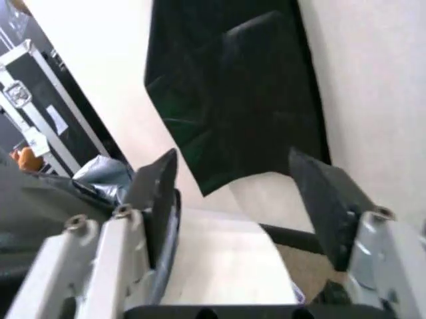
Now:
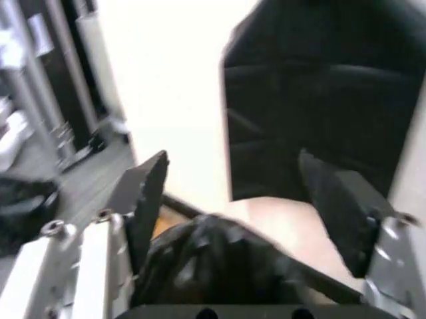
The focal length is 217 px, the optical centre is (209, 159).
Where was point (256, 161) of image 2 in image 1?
[211, 152]
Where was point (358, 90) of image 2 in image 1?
[253, 44]
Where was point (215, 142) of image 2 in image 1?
hidden
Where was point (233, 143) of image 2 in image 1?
[184, 145]
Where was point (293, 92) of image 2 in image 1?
[208, 75]
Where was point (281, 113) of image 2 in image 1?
[209, 98]
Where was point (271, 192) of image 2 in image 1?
[237, 174]
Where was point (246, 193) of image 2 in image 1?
[214, 184]
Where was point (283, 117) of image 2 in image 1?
[212, 101]
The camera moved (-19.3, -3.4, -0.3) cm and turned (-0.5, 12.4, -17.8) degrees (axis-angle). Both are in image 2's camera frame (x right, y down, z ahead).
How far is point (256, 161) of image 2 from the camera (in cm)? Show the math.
In image 1: (211, 152)
Lens distortion: small
Without the rotation = (211, 152) rotated by (0.5, -12.4, 17.8) degrees = (167, 144)
Disparity in x = 167 - 256 = -89 px
Pixels from centre = 167 - 209 = -42 px
Depth = (focal length * move right - pixels from centre * move ahead) / disparity = (217 * (-19.3) - (-42) * (-0.3)) / (-89) = (-4188.1 - 12.6) / (-89) = -4200.7 / (-89) = 47.2 cm
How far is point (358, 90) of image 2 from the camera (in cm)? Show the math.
In image 1: (253, 44)
Lens distortion: small, but non-square pixels can throw off triangulation
Estimated depth ~ 32.1 cm
